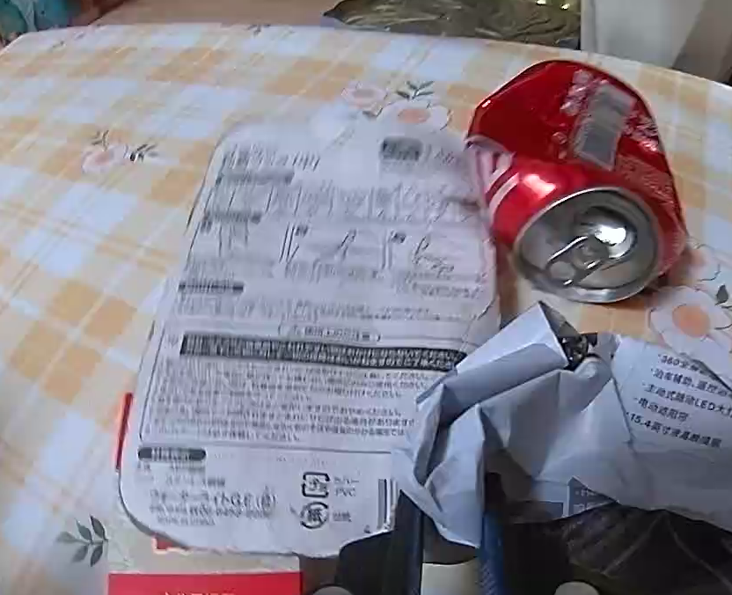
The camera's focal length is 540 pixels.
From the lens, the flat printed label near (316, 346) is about 18.7 centimetres away.
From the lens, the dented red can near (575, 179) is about 16.6 centimetres away.
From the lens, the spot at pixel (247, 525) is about 14.6 centimetres away.
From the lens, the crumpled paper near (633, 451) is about 10.7 centimetres away.
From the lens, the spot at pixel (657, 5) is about 29.0 centimetres away.
